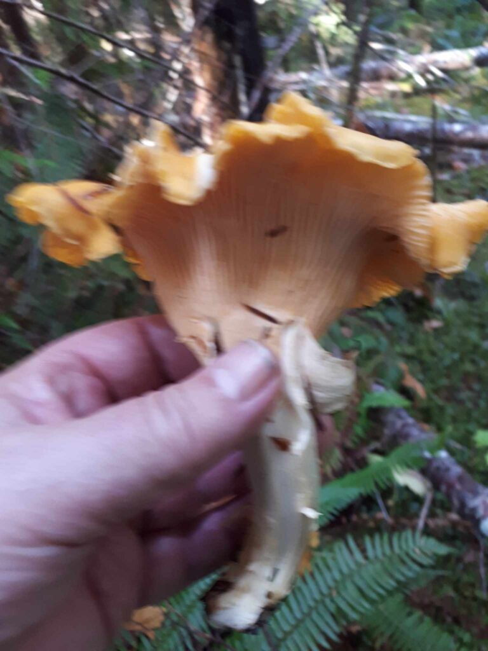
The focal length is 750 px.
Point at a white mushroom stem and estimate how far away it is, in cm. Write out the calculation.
Position in the image: (281, 484)
Edges: (245, 629), (318, 346)
Span in pixels = √((318 − 245)² + (629 − 346)²) = 292 px
Actual span ≈ 8.2 cm
Depth = focal length × actual span / span in pixels = 750 × 8.2 / 292 = 21.1 cm
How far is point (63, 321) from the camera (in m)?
0.290
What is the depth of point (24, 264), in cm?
28.3
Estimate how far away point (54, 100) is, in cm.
26.7
